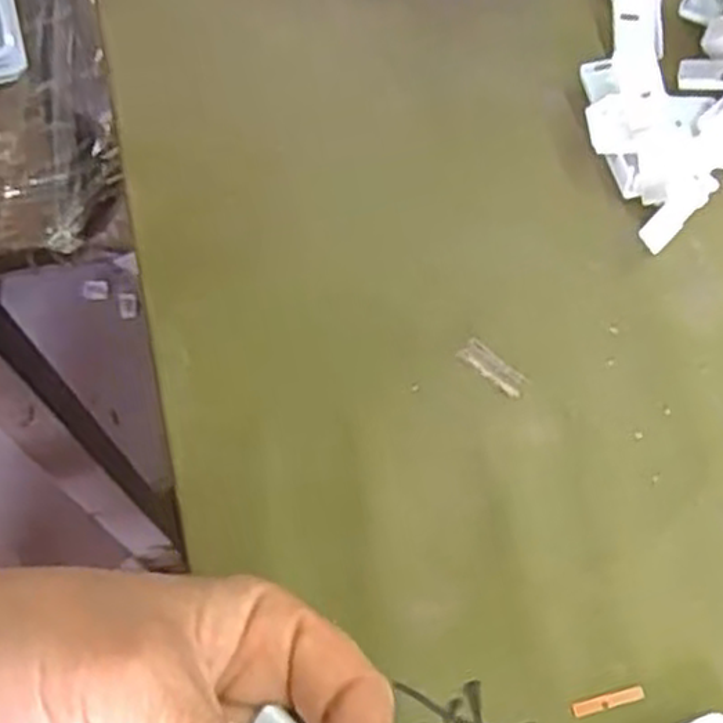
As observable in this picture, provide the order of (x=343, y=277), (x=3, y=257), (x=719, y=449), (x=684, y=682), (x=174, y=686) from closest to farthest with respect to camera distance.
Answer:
(x=174, y=686), (x=684, y=682), (x=719, y=449), (x=343, y=277), (x=3, y=257)

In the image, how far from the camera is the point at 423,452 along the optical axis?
30.3 centimetres

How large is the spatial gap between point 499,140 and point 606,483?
0.139 metres

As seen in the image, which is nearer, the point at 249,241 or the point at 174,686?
the point at 174,686

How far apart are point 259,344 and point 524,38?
164 millimetres

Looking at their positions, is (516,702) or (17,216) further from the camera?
(17,216)

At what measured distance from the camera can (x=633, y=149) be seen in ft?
1.094

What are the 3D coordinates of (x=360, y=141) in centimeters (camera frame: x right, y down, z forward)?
(0.0, -8.2, 36.2)

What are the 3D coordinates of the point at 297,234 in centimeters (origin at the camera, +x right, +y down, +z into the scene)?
(-2.1, -4.4, 34.3)

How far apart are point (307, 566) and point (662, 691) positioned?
112 millimetres

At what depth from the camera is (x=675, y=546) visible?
0.942 feet

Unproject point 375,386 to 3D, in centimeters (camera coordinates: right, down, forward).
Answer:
(0.5, 0.8, 31.7)

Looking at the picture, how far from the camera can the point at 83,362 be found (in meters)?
1.213

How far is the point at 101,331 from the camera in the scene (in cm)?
119.6

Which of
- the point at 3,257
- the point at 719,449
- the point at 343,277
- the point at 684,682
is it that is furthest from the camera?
the point at 3,257

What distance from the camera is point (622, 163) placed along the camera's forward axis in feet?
1.106

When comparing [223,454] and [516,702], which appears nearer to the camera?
[516,702]

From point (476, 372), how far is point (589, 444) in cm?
4.4

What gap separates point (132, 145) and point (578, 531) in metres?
0.209

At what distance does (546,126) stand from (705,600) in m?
0.182

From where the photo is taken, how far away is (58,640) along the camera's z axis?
0.221 meters

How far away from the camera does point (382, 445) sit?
306 mm

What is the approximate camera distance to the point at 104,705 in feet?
0.693
